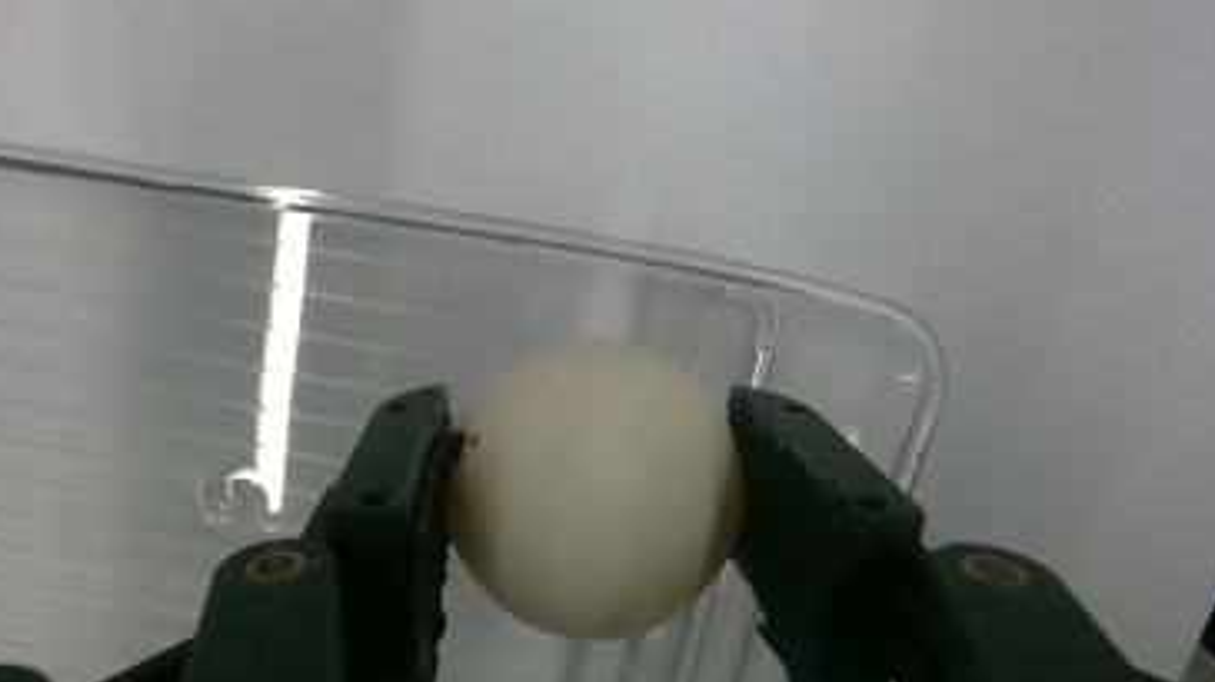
Depth reading at the ball?
Answer: Around 7.5 cm.
How wide is the ball, for grasping purposes?
Answer: Around 3.4 cm.
